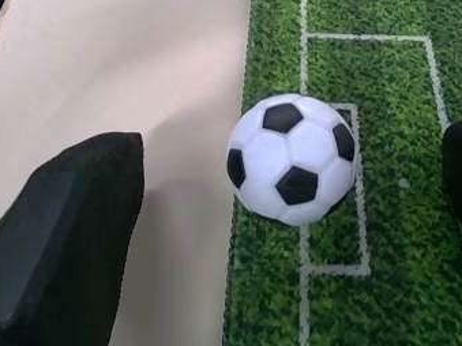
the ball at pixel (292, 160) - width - 0.8 inches
